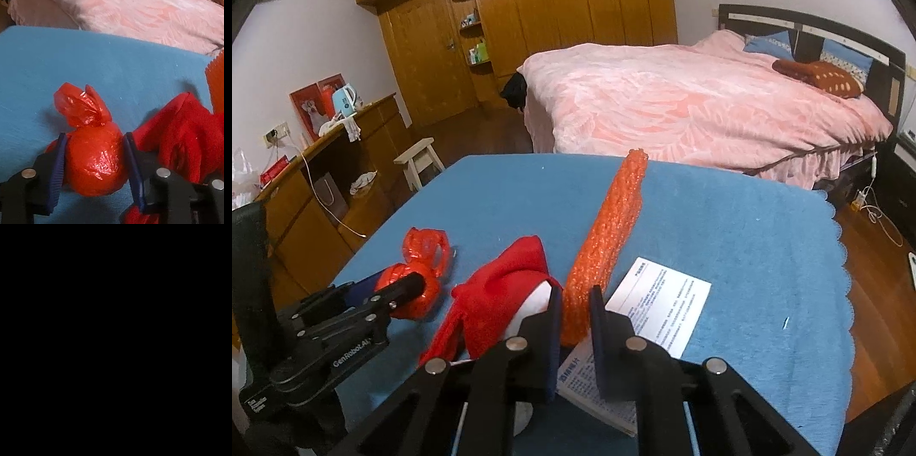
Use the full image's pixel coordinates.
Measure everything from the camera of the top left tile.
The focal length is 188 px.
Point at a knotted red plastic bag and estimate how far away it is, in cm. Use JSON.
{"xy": [95, 162], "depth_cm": 9.8}
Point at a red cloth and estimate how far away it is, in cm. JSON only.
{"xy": [187, 141], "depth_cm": 12.6}
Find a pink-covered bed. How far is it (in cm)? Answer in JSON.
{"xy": [141, 3], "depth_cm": 50.2}
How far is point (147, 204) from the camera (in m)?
0.062
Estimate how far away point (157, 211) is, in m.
0.063
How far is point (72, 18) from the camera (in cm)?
51.3
